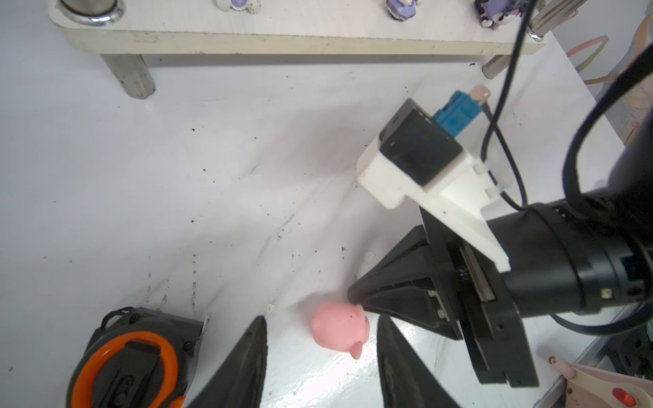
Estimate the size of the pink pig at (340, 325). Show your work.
Real size ≈ 4.2 cm
Edge pixels: (314, 315), (368, 336)
Size in the image = √((368 - 314)² + (336 - 315)²) = 58 px
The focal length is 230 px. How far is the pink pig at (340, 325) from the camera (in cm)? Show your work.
Distance = focal length × real size / size in the image = 230 × 4.2 / 58 = 16.7 cm
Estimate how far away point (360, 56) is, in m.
0.286
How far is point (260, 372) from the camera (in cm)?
8.4
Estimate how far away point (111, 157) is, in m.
0.174
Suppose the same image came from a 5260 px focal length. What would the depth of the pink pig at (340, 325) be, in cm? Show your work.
Distance = focal length × real size / size in the image = 5260 × 4.2 / 58 = 380.9 cm
